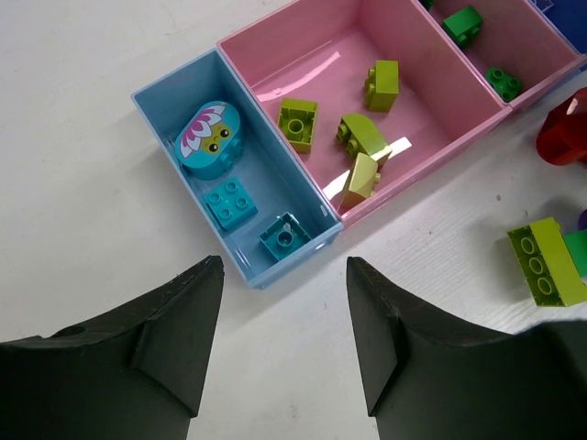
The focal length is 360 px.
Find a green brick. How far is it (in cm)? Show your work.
Pixel: (553, 279)
Edge pixels: (531, 224), (566, 306)
Size in pixels = √((566 − 531)² + (306 − 224)²) = 89 px
Physical size ≈ 6.2 cm
Depth = focal length × physical size ÷ size in pixels = 360 × 6.2 ÷ 89 = 25.1 cm
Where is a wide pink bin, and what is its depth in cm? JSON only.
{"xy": [313, 50], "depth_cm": 33.9}
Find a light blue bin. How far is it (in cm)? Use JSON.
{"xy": [278, 185], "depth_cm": 31.5}
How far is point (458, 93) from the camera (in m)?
0.29
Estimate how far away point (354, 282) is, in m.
0.13
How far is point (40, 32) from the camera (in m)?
0.35
